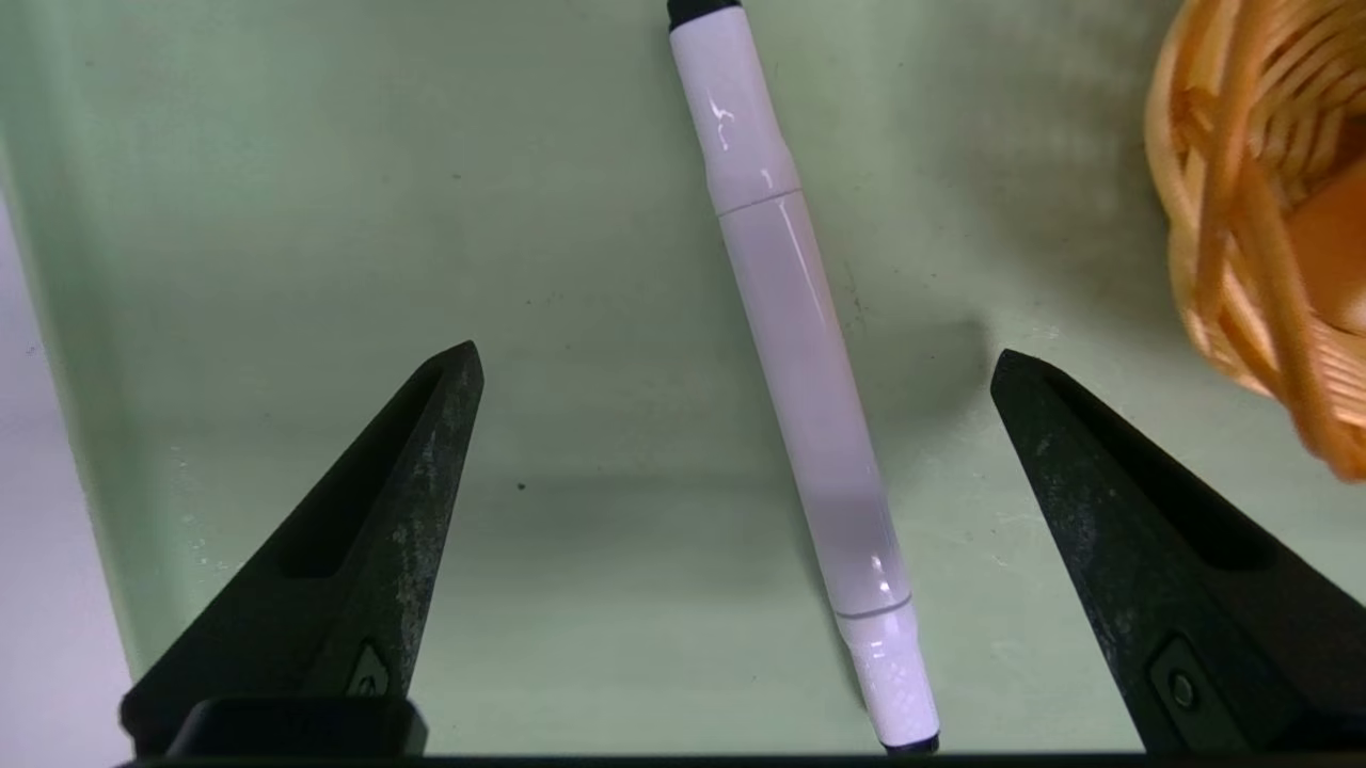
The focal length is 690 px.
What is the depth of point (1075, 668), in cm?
14.9
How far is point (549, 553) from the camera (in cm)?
15.1
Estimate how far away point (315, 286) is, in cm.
14.1
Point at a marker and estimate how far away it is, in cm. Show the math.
Position in the image: (751, 172)
Edge pixels: (767, 385), (848, 362)
Size in the image = √((848 − 767)² + (385 − 362)²) = 84 px
Real size ≈ 1.5 cm
Depth = focal length × real size / size in the image = 690 × 1.5 / 84 = 12.3 cm
